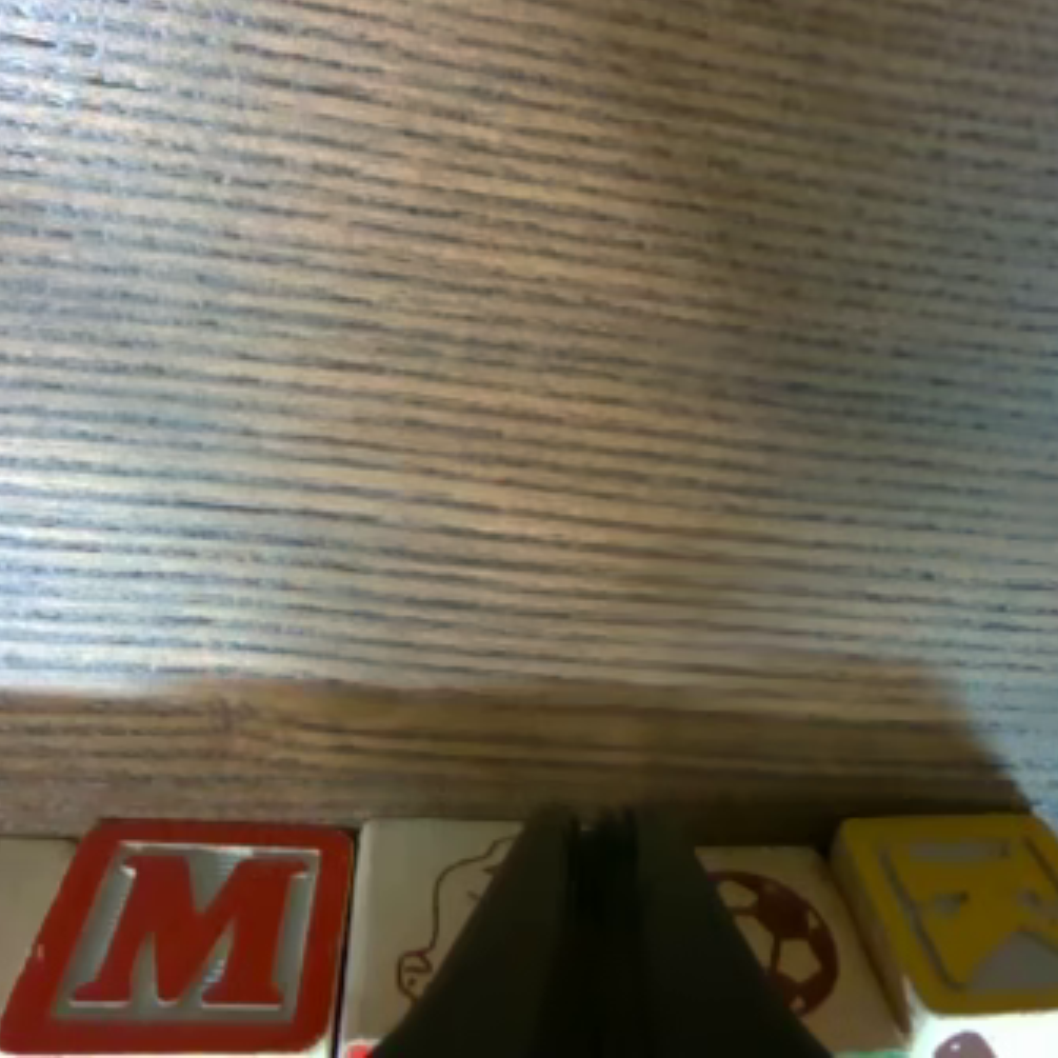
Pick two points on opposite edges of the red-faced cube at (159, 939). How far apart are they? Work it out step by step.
Actual span ≈ 2.9 cm
Edge pixels: (39, 939), (339, 939)
Apparent span = 339 - 39 = 300 px
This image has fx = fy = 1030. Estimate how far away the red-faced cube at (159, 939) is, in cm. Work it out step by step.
Depth = focal length × actual span / apparent span = 1030 × 2.9 / 300 = 10.0 cm
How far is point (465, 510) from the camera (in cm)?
10.7
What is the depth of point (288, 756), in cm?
11.8
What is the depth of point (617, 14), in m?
0.088
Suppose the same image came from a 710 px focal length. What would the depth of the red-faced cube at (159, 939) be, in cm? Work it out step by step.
Depth = focal length × actual span / apparent span = 710 × 2.9 / 300 = 6.9 cm
